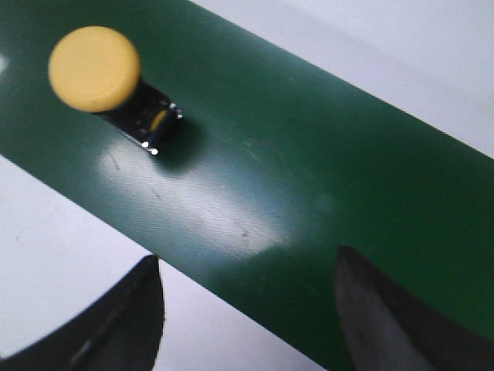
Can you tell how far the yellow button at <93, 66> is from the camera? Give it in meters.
0.138 m.
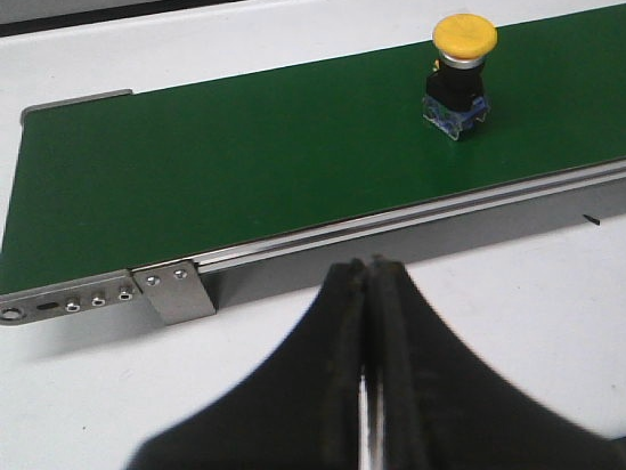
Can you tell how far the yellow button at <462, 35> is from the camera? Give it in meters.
0.320 m.
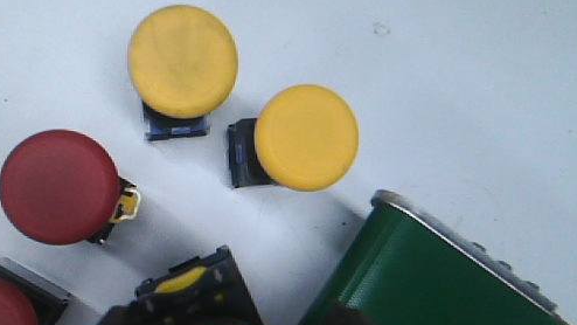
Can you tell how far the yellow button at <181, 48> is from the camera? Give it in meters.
0.195 m.
